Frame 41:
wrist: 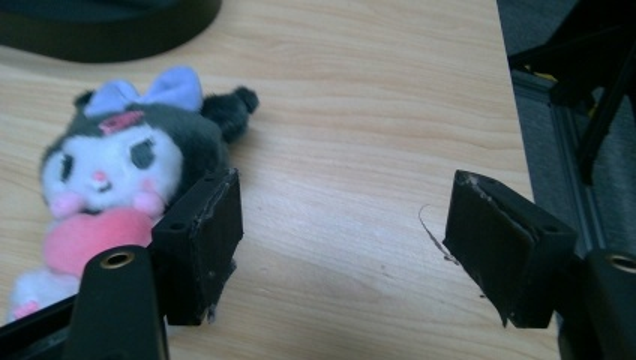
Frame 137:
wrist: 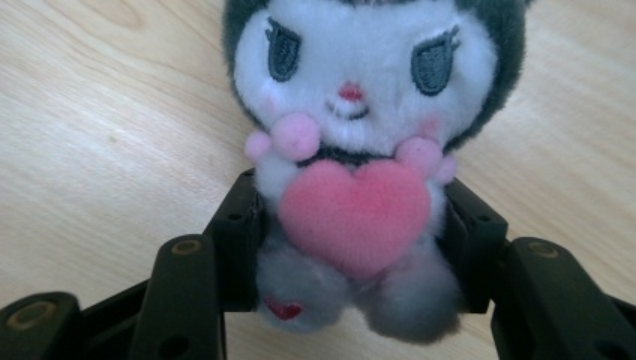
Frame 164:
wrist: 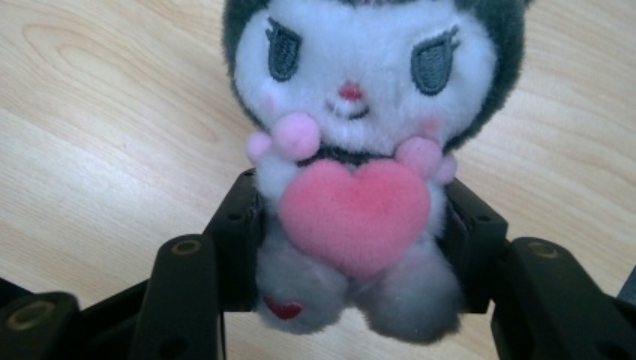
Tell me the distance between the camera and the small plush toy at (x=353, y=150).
65 millimetres
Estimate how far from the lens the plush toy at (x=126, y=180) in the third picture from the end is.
117 millimetres
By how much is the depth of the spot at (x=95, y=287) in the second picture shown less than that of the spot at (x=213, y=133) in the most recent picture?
71 millimetres
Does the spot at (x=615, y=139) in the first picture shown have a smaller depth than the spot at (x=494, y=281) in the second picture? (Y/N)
N
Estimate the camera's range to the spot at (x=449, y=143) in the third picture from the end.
203 millimetres
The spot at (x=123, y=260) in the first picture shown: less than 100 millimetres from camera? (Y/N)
Y
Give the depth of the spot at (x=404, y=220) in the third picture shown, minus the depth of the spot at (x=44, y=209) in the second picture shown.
-55 millimetres
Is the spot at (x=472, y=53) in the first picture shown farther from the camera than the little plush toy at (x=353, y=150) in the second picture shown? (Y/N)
Y
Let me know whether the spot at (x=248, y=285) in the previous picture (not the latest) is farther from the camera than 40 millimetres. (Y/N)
Y
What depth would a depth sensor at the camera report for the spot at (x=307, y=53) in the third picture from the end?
233 millimetres
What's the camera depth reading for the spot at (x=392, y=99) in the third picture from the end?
218 millimetres
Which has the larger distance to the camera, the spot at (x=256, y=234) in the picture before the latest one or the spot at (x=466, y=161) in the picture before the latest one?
the spot at (x=466, y=161) in the picture before the latest one
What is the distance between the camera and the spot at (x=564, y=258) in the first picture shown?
66 millimetres
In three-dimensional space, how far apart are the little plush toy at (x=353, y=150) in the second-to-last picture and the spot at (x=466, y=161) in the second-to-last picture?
78 millimetres
